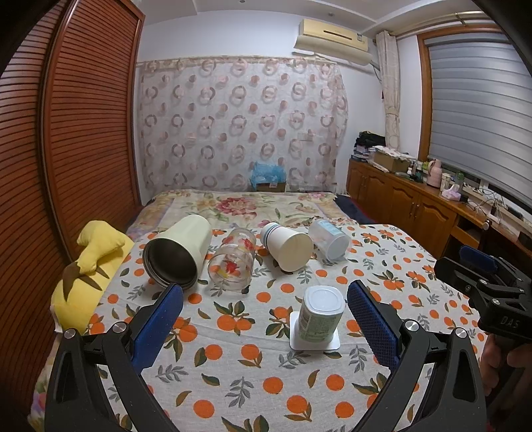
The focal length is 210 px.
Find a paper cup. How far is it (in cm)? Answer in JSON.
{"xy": [291, 248], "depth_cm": 32.2}
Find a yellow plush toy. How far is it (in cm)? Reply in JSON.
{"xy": [96, 258], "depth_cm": 41.4}
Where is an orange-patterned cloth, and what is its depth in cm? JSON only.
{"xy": [226, 366], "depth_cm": 18.3}
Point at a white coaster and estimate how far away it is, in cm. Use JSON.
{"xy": [298, 344], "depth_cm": 21.4}
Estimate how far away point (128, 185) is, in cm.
106.1
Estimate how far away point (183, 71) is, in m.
1.56
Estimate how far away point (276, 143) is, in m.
2.08
